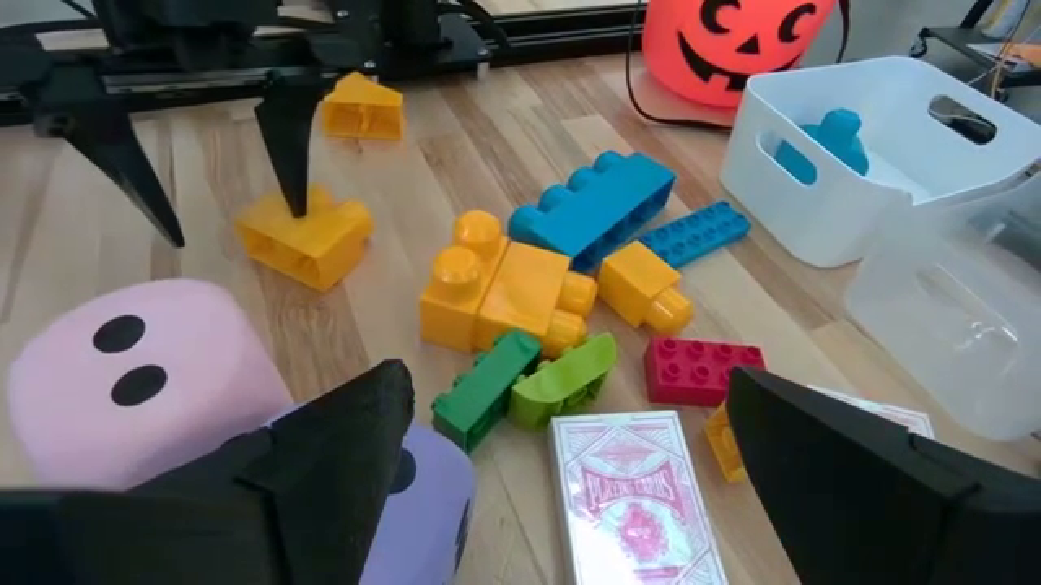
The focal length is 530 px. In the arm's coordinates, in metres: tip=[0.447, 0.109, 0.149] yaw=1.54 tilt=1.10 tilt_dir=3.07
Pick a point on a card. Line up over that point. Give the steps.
Card: at (635, 517)
Going straight down, the gripper lands: below the image
Error right in the image ≈ 0.051 m
Error up in the image ≈ 0.026 m
Image right, in the arm's axes = (cos(yaw), sin(yaw)) = (cos(1.54), sin(1.54)) = (0.031, 1.000)
Image up, in the arm's axes = (-sin(yaw), cos(yaw)) = (-1.000, 0.031)
Move = error right × image right + error up × image up = 0.051 × (0.031, 1.000) + 0.026 × (-1.000, 0.031) = (-0.024, 0.052) m
Goal = tip + move = (0.447, 0.109) + (-0.024, 0.052) = (0.423, 0.161) m
Distance to move = √((-0.024)² + 0.052²) = 0.057 m
Lined up already (within 0.02 m)? 0.057 ≥ 0.02, so no
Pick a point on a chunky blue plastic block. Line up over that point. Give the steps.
Chunky blue plastic block: at (591, 213)
Going straight down, the gripper lands: below the image
Error right in the image ≈ 0.044 m
Error up in the image ≈ 0.214 m
Image right, in the arm's axes = (cos(yaw), sin(yaw)) = (cos(1.54), sin(1.54)) = (0.031, 1.000)
Image up, in the arm's axes = (-sin(yaw), cos(yaw)) = (-1.000, 0.031)
Move = error right × image right + error up × image up = 0.044 × (0.031, 1.000) + 0.214 × (-1.000, 0.031) = (-0.213, 0.051) m
Goal = tip + move = (0.447, 0.109) + (-0.213, 0.051) = (0.234, 0.160) m
Distance to move = √((-0.213)² + 0.051²) = 0.219 m
Lined up already (within 0.02 m)? 0.219 ≥ 0.02, so no
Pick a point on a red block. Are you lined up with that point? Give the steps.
Red block: at (688, 364)
Going straight down, the gripper lands: below the image
Error right in the image ≈ 0.093 m
Error up in the image ≈ 0.108 m
Image right, in the arm's axes = (cos(yaw), sin(yaw)) = (cos(1.54), sin(1.54)) = (0.031, 1.000)
Image up, in the arm's axes = (-sin(yaw), cos(yaw)) = (-1.000, 0.031)
Move = error right × image right + error up × image up = 0.093 × (0.031, 1.000) + 0.108 × (-1.000, 0.031) = (-0.105, 0.096) m
Goal = tip + move = (0.447, 0.109) + (-0.105, 0.096) = (0.342, 0.205) m
Distance to move = √((-0.105)² + 0.096²) = 0.142 m
Lined up (within 0.02 m)? 0.142 ≥ 0.02, so no
